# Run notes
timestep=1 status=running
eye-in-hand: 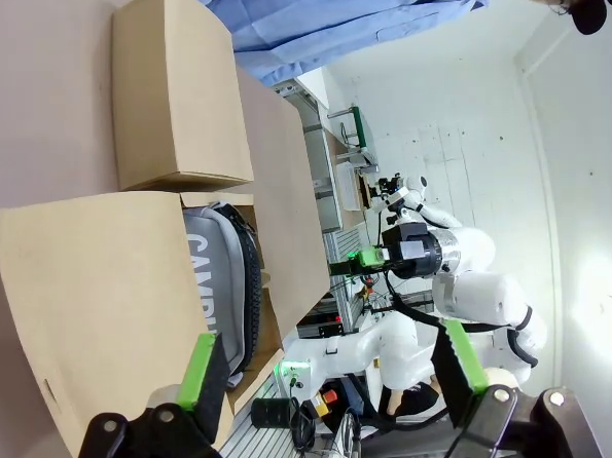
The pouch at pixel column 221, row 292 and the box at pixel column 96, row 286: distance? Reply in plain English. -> The pouch at pixel column 221, row 292 and the box at pixel column 96, row 286 are 7.5 inches apart.
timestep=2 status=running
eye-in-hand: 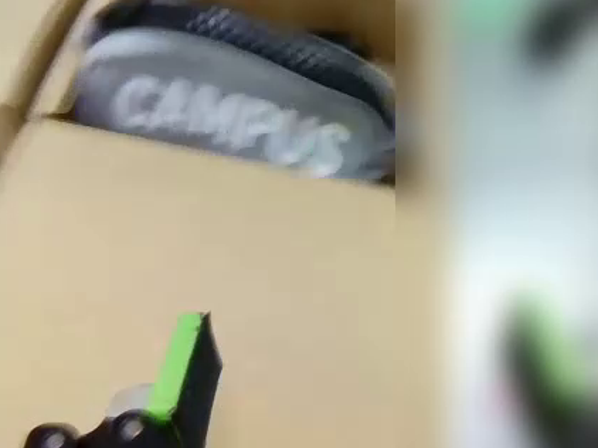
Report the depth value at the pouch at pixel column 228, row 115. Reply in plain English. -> Measured from the camera, the pouch at pixel column 228, row 115 is 12.4 inches away.
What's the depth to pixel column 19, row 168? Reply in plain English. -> Seen from the camera, pixel column 19, row 168 lies at a depth of 10.3 inches.
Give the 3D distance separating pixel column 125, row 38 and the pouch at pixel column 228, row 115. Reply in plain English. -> Pixel column 125, row 38 and the pouch at pixel column 228, row 115 are 3.2 inches apart.
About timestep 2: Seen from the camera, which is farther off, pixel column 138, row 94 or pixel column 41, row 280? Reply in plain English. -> Of pixel column 138, row 94 and pixel column 41, row 280, the one farther from the camera is pixel column 138, row 94.
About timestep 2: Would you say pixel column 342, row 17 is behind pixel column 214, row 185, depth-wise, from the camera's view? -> Yes.
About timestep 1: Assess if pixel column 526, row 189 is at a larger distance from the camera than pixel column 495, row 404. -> Yes.
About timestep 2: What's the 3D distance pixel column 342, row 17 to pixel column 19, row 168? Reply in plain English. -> A string stretched from pixel column 342, row 17 to pixel column 19, row 168 would measure 11.2 inches.
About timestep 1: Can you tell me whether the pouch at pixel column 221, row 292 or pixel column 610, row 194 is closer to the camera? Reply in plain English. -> Of the pouch at pixel column 221, row 292 and pixel column 610, row 194, the one in front from the camera's view is the pouch at pixel column 221, row 292.
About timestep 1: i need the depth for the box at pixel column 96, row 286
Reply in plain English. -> From where the picture was taken, the box at pixel column 96, row 286 is about 9.3 inches away.
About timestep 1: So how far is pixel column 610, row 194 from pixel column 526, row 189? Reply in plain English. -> A straight line from pixel column 610, row 194 to pixel column 526, row 189 would be 45.6 inches long.
